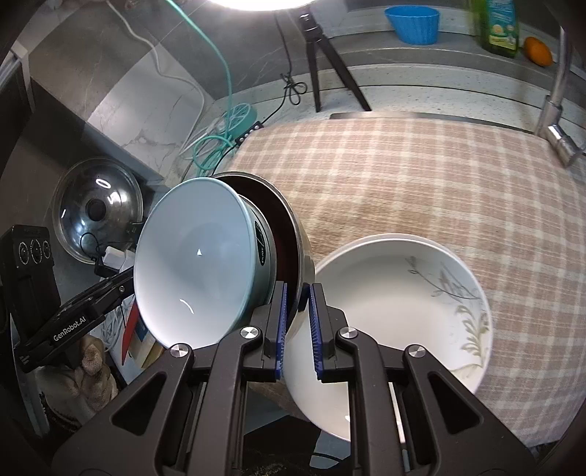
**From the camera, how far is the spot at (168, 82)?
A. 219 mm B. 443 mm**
B

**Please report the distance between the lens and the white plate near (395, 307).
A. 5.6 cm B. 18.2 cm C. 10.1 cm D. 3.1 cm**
B

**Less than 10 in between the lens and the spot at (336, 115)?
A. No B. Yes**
A

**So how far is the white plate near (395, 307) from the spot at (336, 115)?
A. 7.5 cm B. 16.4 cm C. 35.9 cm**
C

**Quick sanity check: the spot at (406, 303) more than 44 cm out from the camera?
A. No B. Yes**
A

